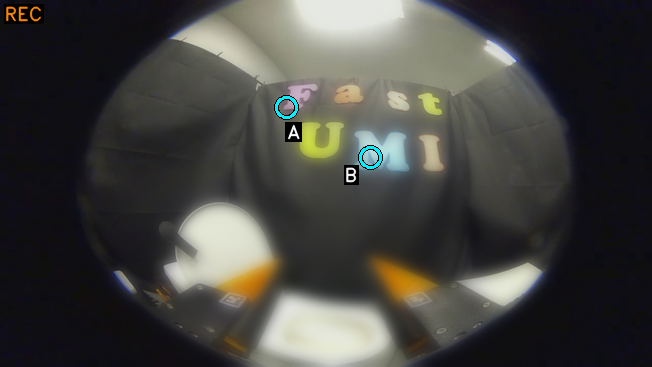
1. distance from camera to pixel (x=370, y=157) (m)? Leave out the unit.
1.076
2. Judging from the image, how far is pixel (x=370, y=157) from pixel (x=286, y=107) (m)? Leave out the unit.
0.896
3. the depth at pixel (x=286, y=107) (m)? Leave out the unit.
1.270
